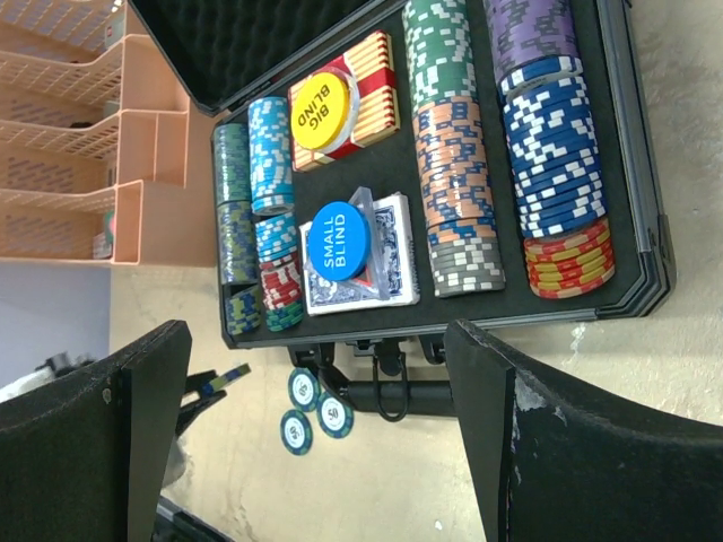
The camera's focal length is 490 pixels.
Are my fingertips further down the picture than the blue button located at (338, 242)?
Yes.
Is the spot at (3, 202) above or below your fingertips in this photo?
In the photo, the spot at (3, 202) is above the fingertips.
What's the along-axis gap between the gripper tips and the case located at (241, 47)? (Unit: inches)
12.8 in in the pointing direction.
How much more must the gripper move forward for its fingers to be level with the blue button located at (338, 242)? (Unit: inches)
5.0 in or so.
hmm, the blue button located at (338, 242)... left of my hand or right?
Right, no doubt.
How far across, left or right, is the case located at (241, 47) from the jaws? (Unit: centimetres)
Best guess: 6.6 cm left.
